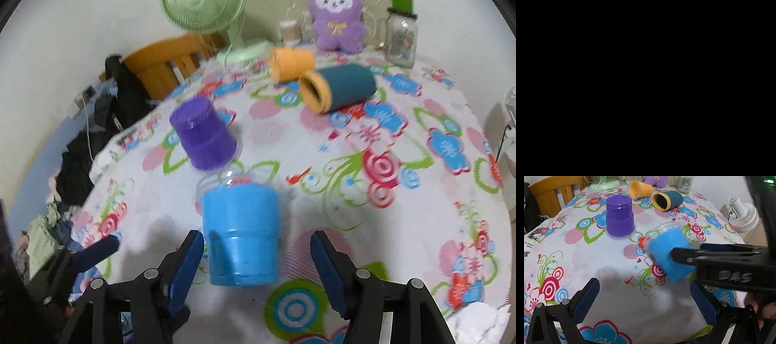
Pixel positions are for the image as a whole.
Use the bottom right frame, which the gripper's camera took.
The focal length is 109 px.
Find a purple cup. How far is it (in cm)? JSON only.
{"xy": [619, 219], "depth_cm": 20.4}
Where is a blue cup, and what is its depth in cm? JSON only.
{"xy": [668, 252], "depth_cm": 15.2}
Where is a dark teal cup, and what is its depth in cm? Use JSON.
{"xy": [668, 200], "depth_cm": 29.7}
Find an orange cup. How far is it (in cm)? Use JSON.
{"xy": [640, 189], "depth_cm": 33.9}
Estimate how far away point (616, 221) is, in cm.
20.6
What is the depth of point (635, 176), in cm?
53.9
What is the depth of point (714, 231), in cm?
29.6
